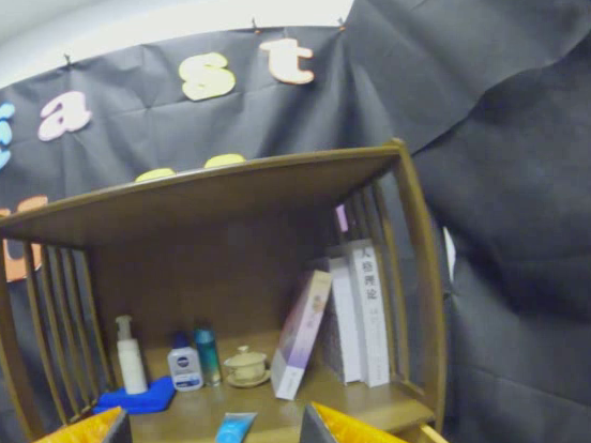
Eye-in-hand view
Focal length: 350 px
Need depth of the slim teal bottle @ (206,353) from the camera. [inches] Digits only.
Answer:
24
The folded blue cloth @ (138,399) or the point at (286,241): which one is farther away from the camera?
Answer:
point at (286,241)
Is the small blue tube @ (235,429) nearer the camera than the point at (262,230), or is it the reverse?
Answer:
small blue tube @ (235,429)
